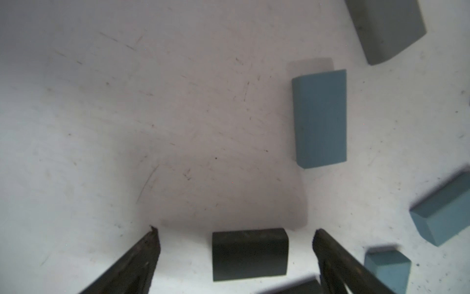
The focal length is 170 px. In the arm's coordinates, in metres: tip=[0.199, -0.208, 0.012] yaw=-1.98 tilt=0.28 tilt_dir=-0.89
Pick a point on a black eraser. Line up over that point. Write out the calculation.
Black eraser: pixel (250, 254)
Where the gripper would land: (234, 237)
Error right in the picture ≈ 0.009 m
Error up in the picture ≈ -0.008 m
Picture right, in the arm's axes = (cos(yaw), sin(yaw)) = (cos(-1.98), sin(-1.98)) = (-0.398, -0.917)
Picture up, in the arm's axes = (-sin(yaw), cos(yaw)) = (0.917, -0.398)
Move = error right × picture right + error up × picture up = 0.009 × (-0.398, -0.917) + (-0.008) × (0.917, -0.398) = (-0.011, -0.005) m
Goal = tip + move = (0.199, -0.208) + (-0.011, -0.005) = (0.188, -0.213) m
Length of the move = √((-0.011)² + (-0.005)²) = 0.012 m
Lined up before moving (within 0.02 m)? 0.012 < 0.02, so yes
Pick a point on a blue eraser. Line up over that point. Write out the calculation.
Blue eraser: pixel (318, 118)
Where the gripper would land: (234, 237)
Error right in the picture ≈ 0.042 m
Error up in the picture ≈ 0.064 m
Picture right, in the arm's axes = (cos(yaw), sin(yaw)) = (cos(-1.98), sin(-1.98)) = (-0.398, -0.917)
Picture up, in the arm's axes = (-sin(yaw), cos(yaw)) = (0.917, -0.398)
Move = error right × picture right + error up × picture up = 0.042 × (-0.398, -0.917) + 0.064 × (0.917, -0.398) = (0.042, -0.064) m
Goal = tip + move = (0.199, -0.208) + (0.042, -0.064) = (0.241, -0.272) m
Length of the move = √(0.042² + (-0.064)²) = 0.077 m
Lined up before moving (within 0.02 m)? 0.077 ≥ 0.02, so no
